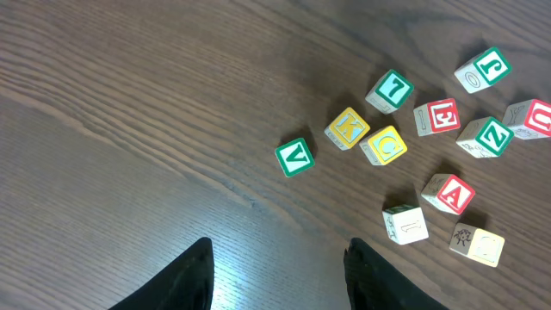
1. relative to the yellow-faced cube near (383, 145), is the green-faced cube near (485, 138) left or right in the picture?
A. left B. right
B
2. Assess: is the yellow-faced cube near (383, 145) narrow enough for a finger spread of 0.02 m?
A. No B. Yes
A
